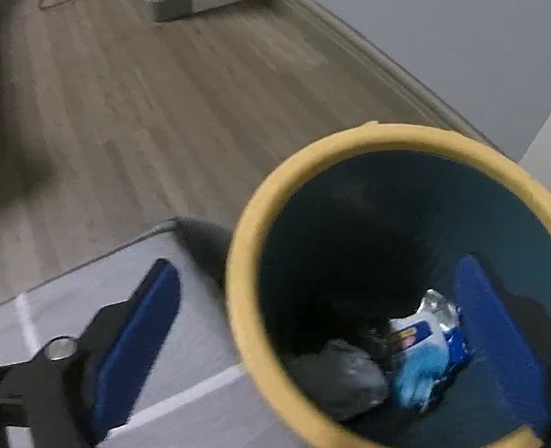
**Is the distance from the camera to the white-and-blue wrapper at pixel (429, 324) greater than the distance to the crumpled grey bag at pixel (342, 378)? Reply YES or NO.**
YES

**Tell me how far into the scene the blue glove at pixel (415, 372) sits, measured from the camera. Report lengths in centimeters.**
Approx. 37.8 centimeters

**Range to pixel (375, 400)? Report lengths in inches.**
Approx. 13.7 inches

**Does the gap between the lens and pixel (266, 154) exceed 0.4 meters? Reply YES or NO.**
YES

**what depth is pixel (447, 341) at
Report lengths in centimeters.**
Approx. 39.6 centimeters

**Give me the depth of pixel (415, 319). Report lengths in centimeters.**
Approx. 41.6 centimeters

